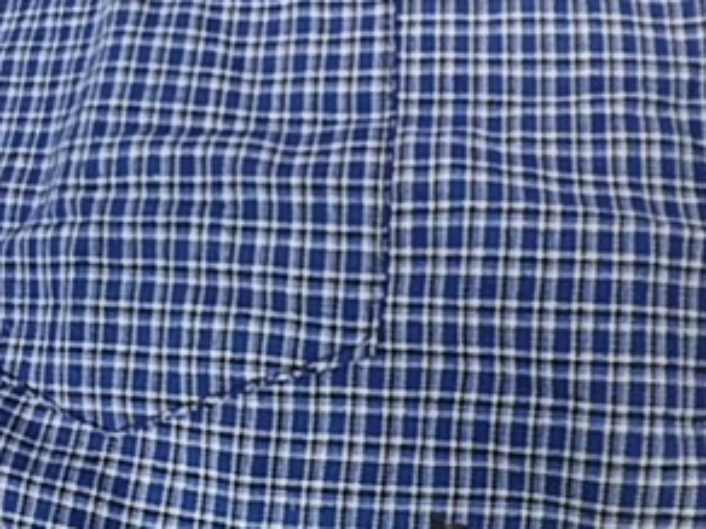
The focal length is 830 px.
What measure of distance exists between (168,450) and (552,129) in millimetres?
105

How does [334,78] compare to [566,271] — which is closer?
[566,271]

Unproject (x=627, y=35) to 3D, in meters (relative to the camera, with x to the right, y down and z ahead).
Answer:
(0.062, -0.048, 0.173)

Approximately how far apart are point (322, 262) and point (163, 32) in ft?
0.220

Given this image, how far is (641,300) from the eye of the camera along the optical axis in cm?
15.7

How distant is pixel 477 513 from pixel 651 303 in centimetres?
5.2

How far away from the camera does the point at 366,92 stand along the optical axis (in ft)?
0.591

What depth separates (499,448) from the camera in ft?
0.526

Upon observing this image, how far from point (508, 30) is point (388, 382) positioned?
80 mm

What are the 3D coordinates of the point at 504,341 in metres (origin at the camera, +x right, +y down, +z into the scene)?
(0.030, 0.015, 0.162)

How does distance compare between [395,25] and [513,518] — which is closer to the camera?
[513,518]

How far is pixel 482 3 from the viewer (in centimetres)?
18.1

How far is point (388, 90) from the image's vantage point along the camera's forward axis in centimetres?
18.0

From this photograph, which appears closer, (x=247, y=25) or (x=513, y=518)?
(x=513, y=518)

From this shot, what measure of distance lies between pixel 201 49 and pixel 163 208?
1.55 inches

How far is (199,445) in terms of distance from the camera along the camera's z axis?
0.170m

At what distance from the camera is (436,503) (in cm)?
16.1

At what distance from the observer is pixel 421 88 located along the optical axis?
17.9 centimetres

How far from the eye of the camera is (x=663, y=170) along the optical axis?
166mm

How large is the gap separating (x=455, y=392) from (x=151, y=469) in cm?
6.5

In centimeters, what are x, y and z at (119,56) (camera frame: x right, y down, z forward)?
(-5.4, -4.8, 18.4)
